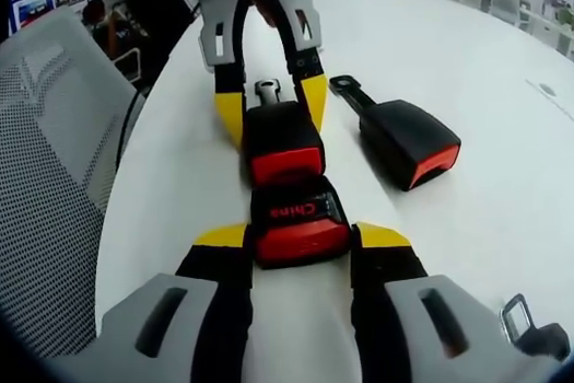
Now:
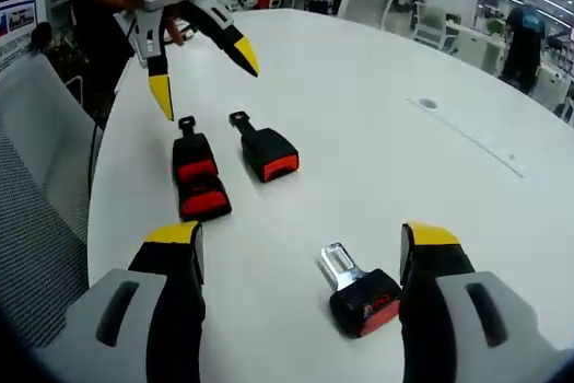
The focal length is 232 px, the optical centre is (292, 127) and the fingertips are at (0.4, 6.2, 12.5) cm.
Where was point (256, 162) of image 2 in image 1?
[399, 159]
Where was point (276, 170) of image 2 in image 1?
[428, 170]
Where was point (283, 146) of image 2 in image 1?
[440, 131]
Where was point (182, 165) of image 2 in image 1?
[260, 154]
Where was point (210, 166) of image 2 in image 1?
[314, 161]
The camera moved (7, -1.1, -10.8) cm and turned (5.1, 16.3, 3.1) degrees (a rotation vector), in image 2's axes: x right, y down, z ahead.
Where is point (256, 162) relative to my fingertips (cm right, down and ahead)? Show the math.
Match in image 1: (399, 159)
Lens distortion: too large to triangulate
Estimated depth ≈ 25.6 cm
Right of the camera = (x - centre x) * depth / focal length = (256 - 292) * 25.6 / 232 = -4.0 cm
Down from the camera = (y - centre y) * depth / focal length = (162 - 127) * 25.6 / 232 = 3.9 cm
Offset = (right, down, depth) - fingertips = (-4.0, 3.9, 25.6) - (0.4, 6.2, 12.5) = (-4.4, -2.3, 13.1) cm
Would the fingertips close on that exact spot? no
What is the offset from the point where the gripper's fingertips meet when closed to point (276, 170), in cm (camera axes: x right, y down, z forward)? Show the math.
Match in image 1: (428, 170)
Lens distortion: too large to triangulate
Estimated depth ≈ 25.7 cm
Right of the camera = (x - centre x) * depth / focal length = (276 - 292) * 25.7 / 232 = -1.8 cm
Down from the camera = (y - centre y) * depth / focal length = (170 - 127) * 25.7 / 232 = 4.8 cm
Offset = (right, down, depth) - fingertips = (-1.8, 4.8, 25.7) - (0.4, 6.2, 12.5) = (-2.2, -1.4, 13.2) cm
Would the fingertips close on that exact spot? no
